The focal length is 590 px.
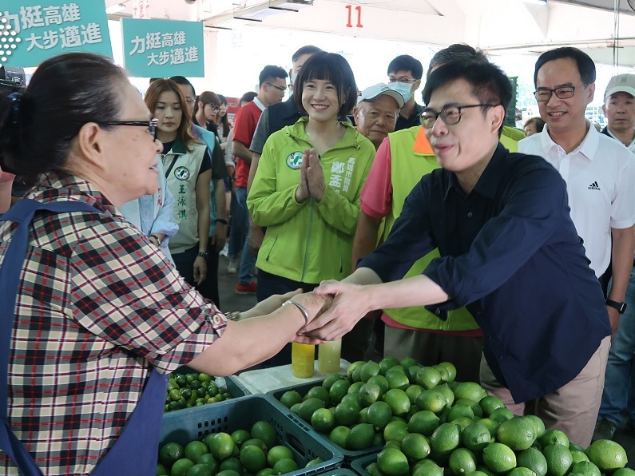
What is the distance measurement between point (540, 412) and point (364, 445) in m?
0.68

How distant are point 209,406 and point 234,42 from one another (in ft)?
36.8

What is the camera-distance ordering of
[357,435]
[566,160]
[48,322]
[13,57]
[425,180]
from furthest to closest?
[13,57] > [566,160] > [425,180] > [357,435] > [48,322]

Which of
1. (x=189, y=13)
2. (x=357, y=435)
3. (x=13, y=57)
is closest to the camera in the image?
(x=357, y=435)

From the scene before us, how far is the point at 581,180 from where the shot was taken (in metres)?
2.18

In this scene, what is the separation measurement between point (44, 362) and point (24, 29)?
2.35 metres

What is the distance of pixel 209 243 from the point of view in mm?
3672

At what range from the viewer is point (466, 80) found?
5.14ft

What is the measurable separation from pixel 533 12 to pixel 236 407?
12619mm

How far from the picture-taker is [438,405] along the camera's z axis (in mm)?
1436

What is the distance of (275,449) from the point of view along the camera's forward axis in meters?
1.50

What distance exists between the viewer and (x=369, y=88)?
296 centimetres

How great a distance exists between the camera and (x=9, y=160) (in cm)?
110

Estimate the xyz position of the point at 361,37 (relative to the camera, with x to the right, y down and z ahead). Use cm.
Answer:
(98, -447, 1312)

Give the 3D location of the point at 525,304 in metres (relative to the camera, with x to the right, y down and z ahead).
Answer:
(0.56, 0.18, 1.57)

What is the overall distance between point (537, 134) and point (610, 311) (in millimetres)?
763

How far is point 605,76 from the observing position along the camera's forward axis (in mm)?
11402

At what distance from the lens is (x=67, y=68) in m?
1.04

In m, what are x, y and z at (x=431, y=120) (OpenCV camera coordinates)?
(0.31, -0.32, 1.62)

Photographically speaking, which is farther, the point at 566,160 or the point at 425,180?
the point at 566,160

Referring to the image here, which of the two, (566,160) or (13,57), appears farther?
(13,57)

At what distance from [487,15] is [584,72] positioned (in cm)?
1253
